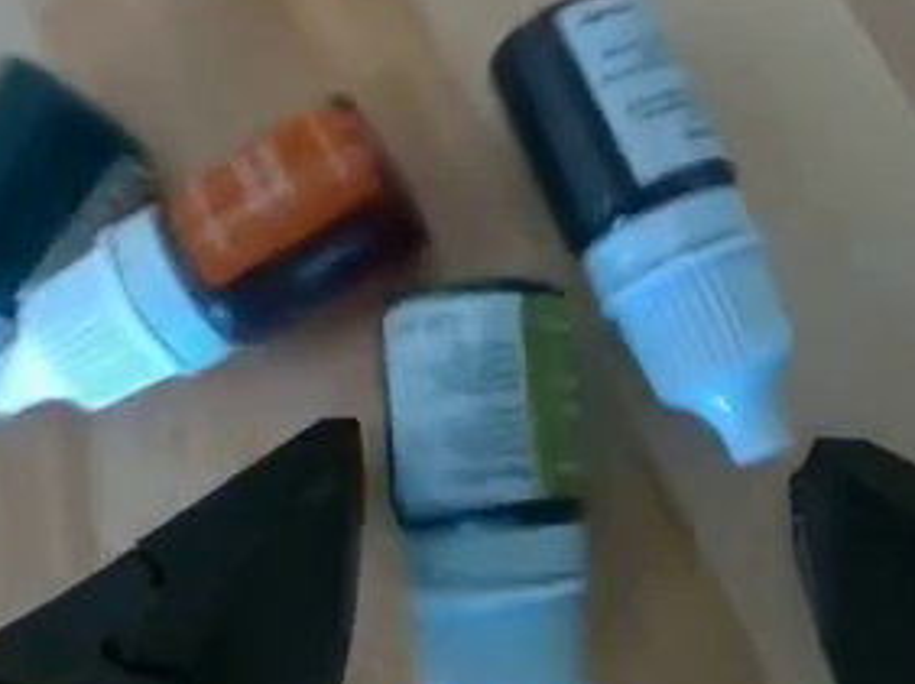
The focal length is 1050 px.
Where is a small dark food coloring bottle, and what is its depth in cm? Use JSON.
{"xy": [481, 371], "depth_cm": 10.6}
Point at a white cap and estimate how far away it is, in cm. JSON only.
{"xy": [115, 329], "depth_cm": 11.1}
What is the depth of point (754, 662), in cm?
11.5
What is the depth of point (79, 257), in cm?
12.0
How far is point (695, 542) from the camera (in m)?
0.119
